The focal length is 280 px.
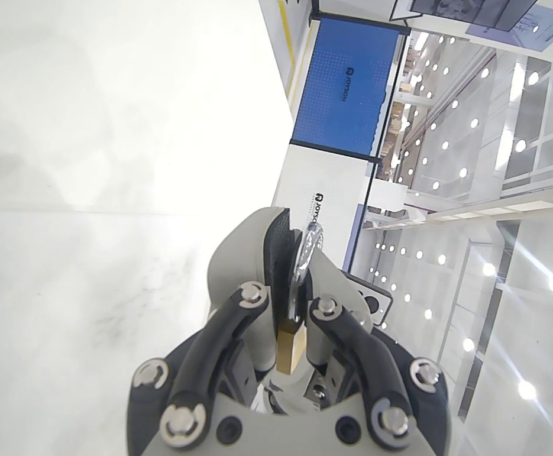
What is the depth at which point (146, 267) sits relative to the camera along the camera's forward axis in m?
0.262

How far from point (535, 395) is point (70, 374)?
6018 millimetres

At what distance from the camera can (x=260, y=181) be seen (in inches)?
21.64

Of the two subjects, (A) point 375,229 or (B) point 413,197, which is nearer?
(B) point 413,197

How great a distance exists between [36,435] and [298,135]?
3.374 meters

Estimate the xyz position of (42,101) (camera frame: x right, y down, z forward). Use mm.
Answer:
(-115, -62, 141)

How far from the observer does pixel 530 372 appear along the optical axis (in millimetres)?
3959

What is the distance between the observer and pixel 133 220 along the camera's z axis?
23.1cm

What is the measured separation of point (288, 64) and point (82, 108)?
316.2cm

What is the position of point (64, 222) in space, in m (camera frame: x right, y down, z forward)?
(-0.126, -0.003, 0.171)

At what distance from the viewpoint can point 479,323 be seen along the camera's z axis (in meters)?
5.077

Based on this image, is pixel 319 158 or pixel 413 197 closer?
pixel 319 158

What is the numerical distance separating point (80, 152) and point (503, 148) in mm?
6391

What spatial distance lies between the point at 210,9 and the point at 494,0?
8.790 feet

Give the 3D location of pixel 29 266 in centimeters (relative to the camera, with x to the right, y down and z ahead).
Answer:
(-13.6, 2.1, 15.6)

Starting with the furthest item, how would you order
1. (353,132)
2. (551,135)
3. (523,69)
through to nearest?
(523,69) → (551,135) → (353,132)

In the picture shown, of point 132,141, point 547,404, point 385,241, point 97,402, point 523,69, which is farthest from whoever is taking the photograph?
point 385,241

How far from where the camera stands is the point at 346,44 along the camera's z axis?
3172 mm

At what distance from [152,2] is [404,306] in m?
7.524

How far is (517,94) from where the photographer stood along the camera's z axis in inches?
183.02

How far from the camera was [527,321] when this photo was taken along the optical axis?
4176 millimetres

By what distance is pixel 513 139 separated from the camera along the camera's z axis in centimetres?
475.2
